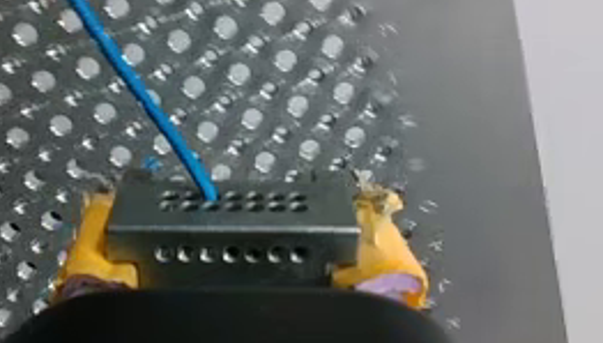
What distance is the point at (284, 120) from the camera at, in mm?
294 mm

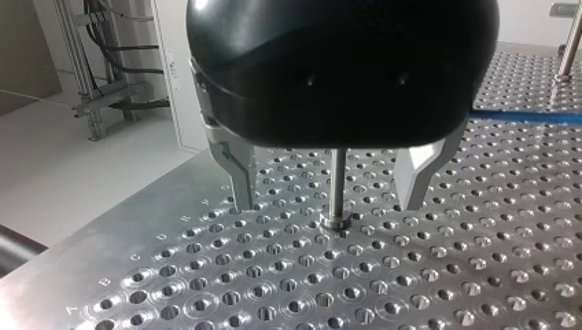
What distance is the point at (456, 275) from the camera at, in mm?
214 mm

